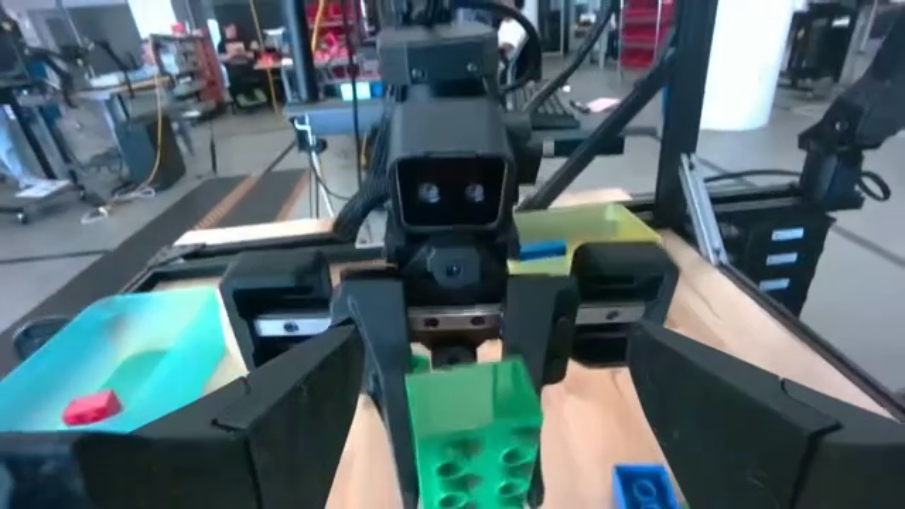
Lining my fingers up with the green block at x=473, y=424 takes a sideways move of 0.6 cm to the left.
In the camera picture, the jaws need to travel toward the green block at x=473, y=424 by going down.
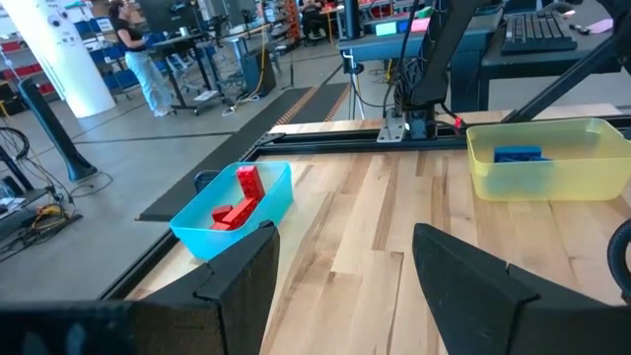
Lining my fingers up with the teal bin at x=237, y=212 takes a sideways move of 13.9 cm to the left.
